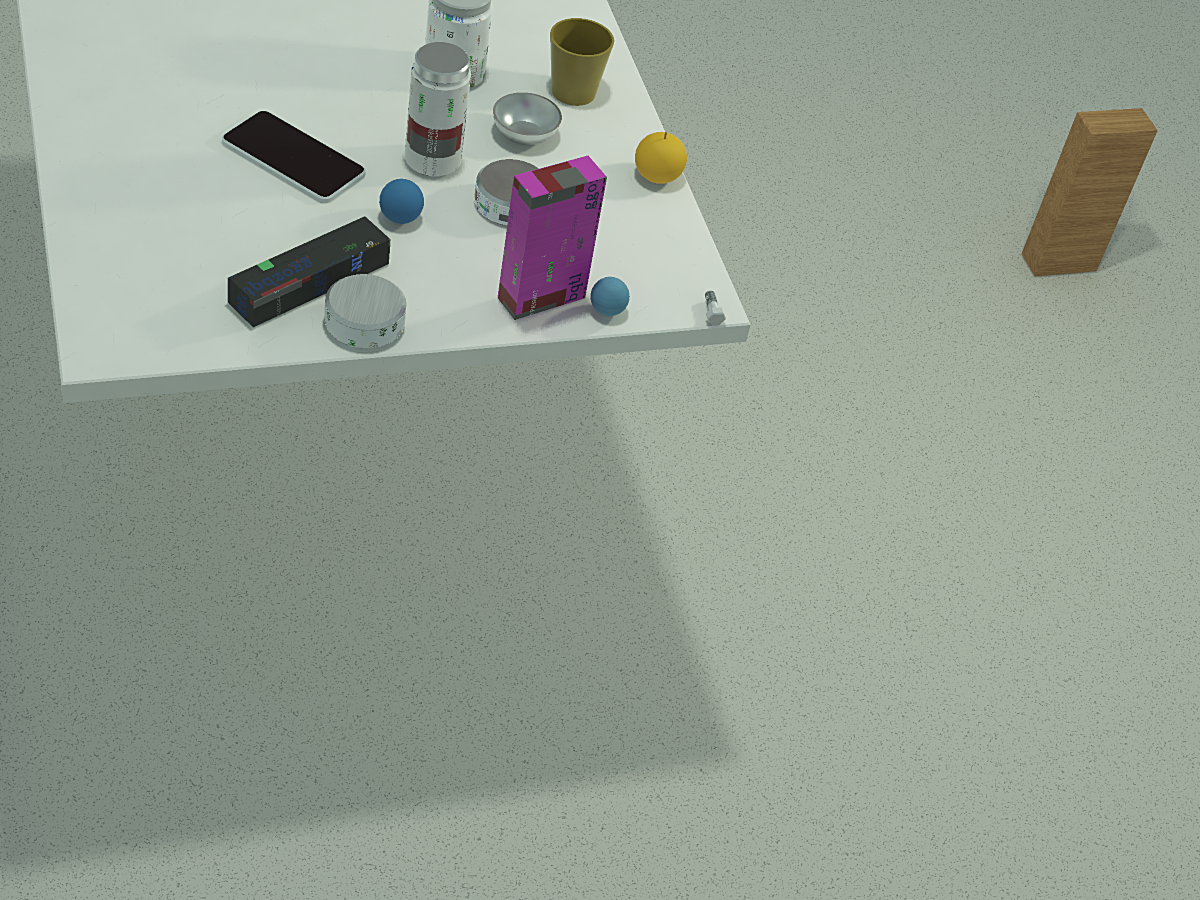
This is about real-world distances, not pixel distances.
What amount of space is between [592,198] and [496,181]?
8.24 inches

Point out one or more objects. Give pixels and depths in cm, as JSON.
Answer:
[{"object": "can", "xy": [365, 311], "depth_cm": 202.8}, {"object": "bowl", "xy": [526, 117], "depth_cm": 233.4}]

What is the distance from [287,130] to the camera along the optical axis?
225.3 centimetres

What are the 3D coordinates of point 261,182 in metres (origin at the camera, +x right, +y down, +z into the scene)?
(-0.382, -0.302, 2.197)

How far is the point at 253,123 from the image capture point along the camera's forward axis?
7.391ft

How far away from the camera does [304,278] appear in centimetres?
204.6

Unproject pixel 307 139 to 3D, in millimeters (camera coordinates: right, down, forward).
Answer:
(-338, -358, 2247)

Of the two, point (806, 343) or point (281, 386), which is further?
point (806, 343)

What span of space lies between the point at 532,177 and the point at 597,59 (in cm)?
37.6

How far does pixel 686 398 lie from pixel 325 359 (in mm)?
1168

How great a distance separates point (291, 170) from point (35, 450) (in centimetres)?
86.2

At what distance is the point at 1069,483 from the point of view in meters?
3.100

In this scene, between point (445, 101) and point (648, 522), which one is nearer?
point (445, 101)

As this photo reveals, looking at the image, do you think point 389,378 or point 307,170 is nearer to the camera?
point 307,170

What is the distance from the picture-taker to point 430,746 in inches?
102.21

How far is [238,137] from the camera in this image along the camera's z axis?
2.232 m

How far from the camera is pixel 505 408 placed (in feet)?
9.974

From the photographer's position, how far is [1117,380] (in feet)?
10.769
